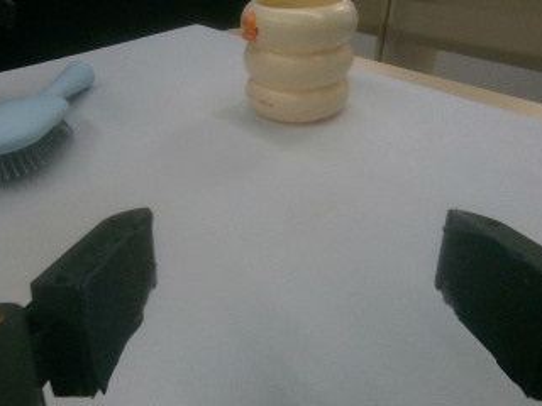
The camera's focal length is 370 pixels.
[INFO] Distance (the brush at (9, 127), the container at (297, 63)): 9.4 inches
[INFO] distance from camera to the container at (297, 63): 12.4 inches
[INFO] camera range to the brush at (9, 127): 11.1 inches
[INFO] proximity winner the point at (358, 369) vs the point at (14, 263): the point at (358, 369)
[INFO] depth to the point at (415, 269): 8.5 inches
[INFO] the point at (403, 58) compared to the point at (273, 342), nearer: the point at (273, 342)
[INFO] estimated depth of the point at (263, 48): 12.5 inches
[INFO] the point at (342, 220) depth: 9.8 inches
